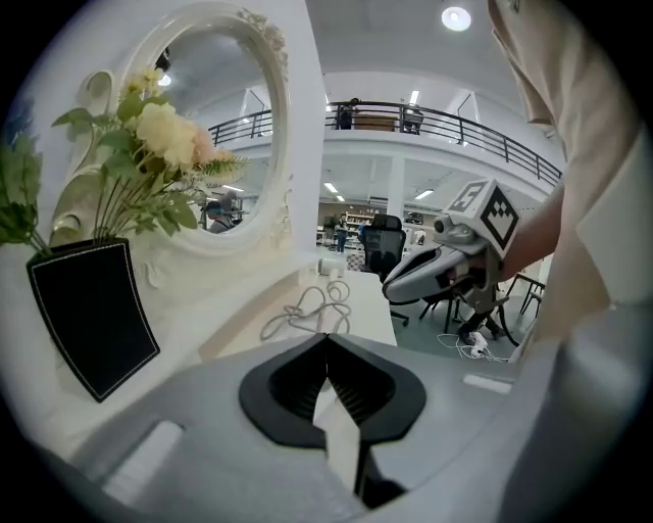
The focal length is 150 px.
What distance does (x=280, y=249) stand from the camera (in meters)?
0.586

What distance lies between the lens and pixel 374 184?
4006mm

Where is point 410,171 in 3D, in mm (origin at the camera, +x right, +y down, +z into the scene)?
(1906, -1977, 2971)

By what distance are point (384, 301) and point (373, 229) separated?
1.271 meters

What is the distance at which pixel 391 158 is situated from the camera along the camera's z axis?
2592 millimetres

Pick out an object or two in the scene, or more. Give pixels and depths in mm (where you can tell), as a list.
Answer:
- dryer [328,268]: 657 mm
- cable [307,305]

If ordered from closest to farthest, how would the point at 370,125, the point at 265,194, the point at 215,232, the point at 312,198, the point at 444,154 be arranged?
the point at 215,232 → the point at 265,194 → the point at 312,198 → the point at 444,154 → the point at 370,125

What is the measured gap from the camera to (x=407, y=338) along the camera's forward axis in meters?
1.334

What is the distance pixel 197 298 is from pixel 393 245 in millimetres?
1738

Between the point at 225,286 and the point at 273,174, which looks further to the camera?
the point at 273,174

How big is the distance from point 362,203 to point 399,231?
3033mm

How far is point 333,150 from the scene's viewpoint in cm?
274.7

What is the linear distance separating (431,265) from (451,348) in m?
1.708

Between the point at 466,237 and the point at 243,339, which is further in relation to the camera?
the point at 243,339

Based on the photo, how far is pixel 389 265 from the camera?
1675 millimetres

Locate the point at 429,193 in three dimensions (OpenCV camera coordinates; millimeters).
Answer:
(2961, -1869, 3788)

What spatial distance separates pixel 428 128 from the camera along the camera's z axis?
8.116ft

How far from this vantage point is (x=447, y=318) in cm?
138.3
